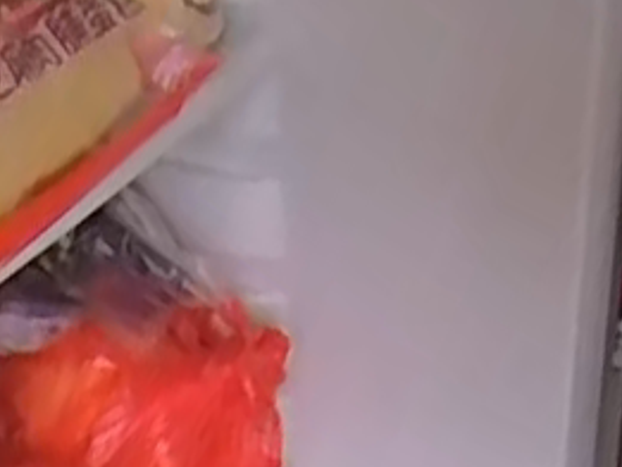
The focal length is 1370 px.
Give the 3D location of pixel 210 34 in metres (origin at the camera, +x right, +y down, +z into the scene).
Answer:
(-0.031, -0.061, 0.427)

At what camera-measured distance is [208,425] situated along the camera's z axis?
1.511 ft

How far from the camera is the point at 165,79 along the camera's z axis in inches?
15.62

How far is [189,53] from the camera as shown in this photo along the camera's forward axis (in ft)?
1.32

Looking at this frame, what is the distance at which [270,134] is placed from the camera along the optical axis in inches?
18.48

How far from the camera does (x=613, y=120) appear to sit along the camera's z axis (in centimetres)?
45.0

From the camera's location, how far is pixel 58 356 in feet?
1.52

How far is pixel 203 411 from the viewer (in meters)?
0.46

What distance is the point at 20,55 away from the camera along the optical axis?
1.134ft

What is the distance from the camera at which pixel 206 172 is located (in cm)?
49.3
